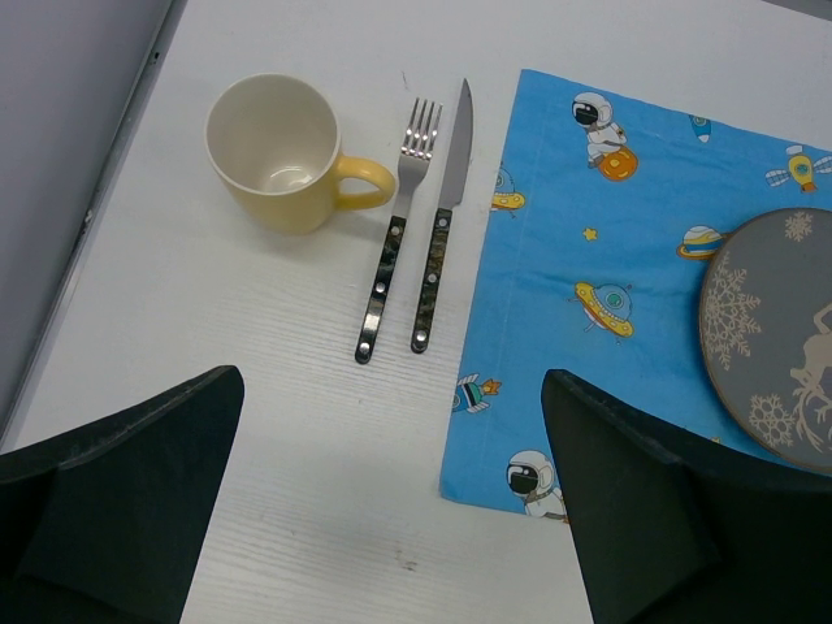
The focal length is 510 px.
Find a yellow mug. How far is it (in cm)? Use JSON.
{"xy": [280, 155], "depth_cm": 38.0}
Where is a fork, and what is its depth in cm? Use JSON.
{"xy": [393, 228], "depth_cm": 39.1}
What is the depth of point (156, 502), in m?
0.101
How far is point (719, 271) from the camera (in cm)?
40.2
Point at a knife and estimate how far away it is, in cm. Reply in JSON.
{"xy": [442, 221], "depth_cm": 40.0}
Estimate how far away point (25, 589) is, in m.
0.069
